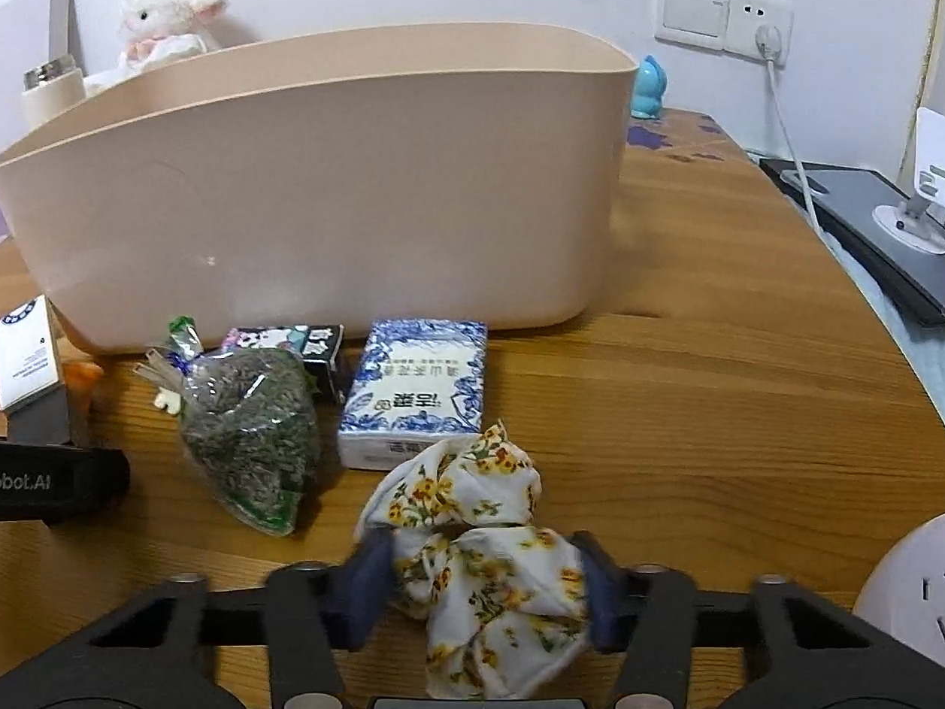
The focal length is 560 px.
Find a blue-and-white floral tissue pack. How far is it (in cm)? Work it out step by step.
Position in the image: (420, 377)
Opposite edges: (349, 391), (482, 399)
Span in pixels = sqrt((482 - 349)^2 + (399 - 391)^2) = 133 px
Physical span: about 4.6 cm
Depth = focal length * physical span / span in pixels = 560 * 4.6 / 133 = 19.4 cm
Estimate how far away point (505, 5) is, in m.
0.520
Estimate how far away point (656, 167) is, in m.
0.418
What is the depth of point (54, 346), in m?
0.186
